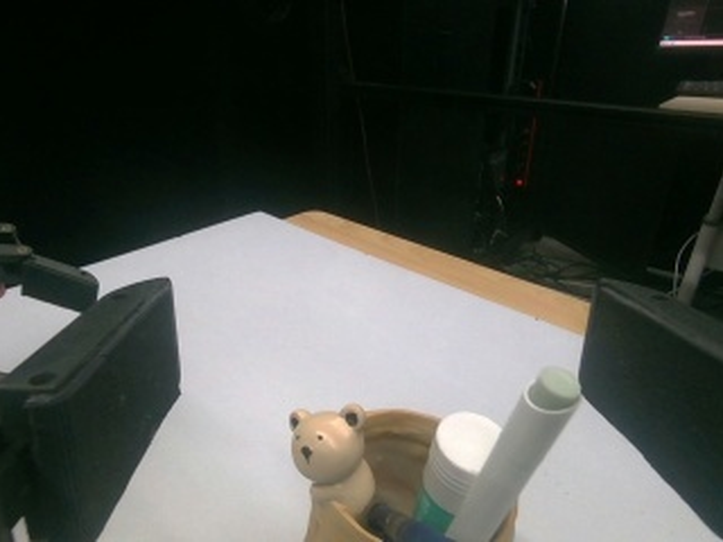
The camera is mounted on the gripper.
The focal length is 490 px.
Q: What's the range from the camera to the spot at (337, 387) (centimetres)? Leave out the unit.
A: 35.2
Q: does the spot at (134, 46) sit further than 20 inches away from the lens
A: yes
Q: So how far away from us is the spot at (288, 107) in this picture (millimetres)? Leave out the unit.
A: 1360
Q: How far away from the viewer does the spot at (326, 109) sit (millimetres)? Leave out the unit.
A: 1387
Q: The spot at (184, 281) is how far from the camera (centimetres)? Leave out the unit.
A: 48.3
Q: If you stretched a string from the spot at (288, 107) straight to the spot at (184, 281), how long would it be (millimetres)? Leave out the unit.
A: 994
